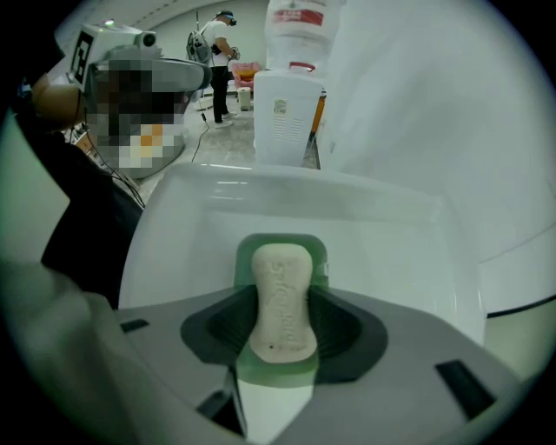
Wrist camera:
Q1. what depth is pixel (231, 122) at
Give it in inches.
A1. 63.5

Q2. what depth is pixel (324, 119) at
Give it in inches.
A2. 45.0

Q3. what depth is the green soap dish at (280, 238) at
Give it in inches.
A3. 4.6

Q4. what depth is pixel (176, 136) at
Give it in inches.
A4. 46.7

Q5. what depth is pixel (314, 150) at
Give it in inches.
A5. 54.3

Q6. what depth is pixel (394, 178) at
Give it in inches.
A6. 13.4

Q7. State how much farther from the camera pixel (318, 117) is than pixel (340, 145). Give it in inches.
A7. 20.5

